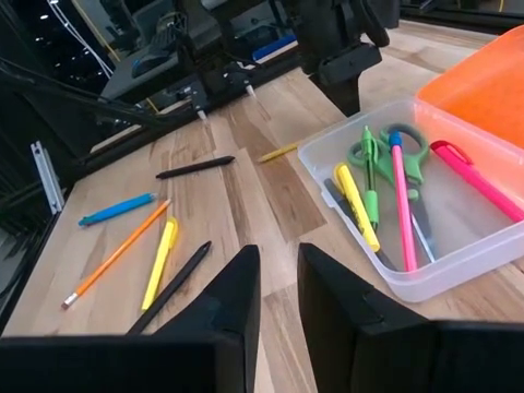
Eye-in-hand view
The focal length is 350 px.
**Question:** how far do the fingers have to go forward to get to the box already held green-handled scissors near column 391, row 153
1: 0.499 m
2: 2.075 m
3: 0.245 m
4: 1.017 m
**Answer:** 3

**Question:** What is the remaining forward travel for the fingers to reach the yellow highlighter near column 357, row 202?
1: 0.276 m
2: 0.191 m
3: 0.133 m
4: 0.092 m
**Answer:** 2

**Question:** how far forward must the claw go to be level with the pink pen near column 403, row 207
1: 0.086 m
2: 0.166 m
3: 0.321 m
**Answer:** 2

**Question:** The gripper needs to line up with the pink pen near column 403, row 207; what side-to-side move does that take?
1: 0.119 m right
2: 0.119 m left
**Answer:** 1

**Question:** Side offset from my fingertips to the box already held green-handled scissors near column 391, row 153?
1: 0.136 m left
2: 0.136 m right
**Answer:** 2

**Question:** If the gripper were to line up with the yellow highlighter near column 357, row 202, would it shift left or right?
1: left
2: right
**Answer:** 2

